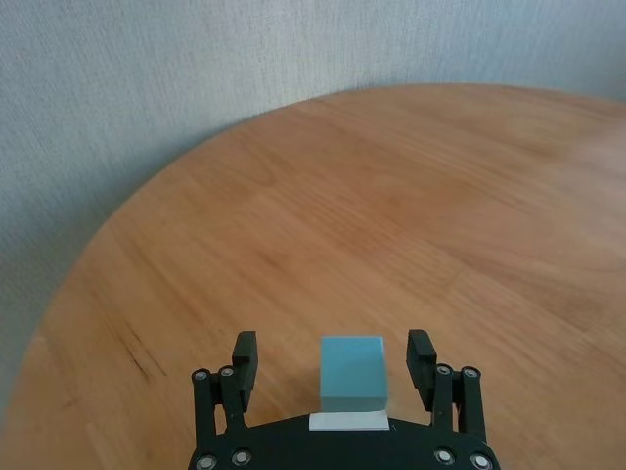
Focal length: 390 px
- Next: depth of the spot at [219, 25] minus depth of the spot at [219, 228].
- About 6.1 cm.
- Depth check: is the spot at [52, 22] in front of the loose light blue block located at [351, 370] from the camera's point of view?
- No.
- Can you tell how far the spot at [361, 296] is from the camera?
- About 24.0 cm.
- Taking depth into account, what's the distance between the loose light blue block located at [351, 370] and the spot at [190, 38]?
- About 32.7 cm.
- Which would the camera see as farther away: the spot at [190, 38] or the spot at [529, 70]?
- The spot at [529, 70].
- How far away does the spot at [453, 127] sit from the point where this was shot?
- About 38.1 cm.
- Estimate the distance that separates the spot at [453, 127] and the spot at [361, 296].
- About 23.2 cm.
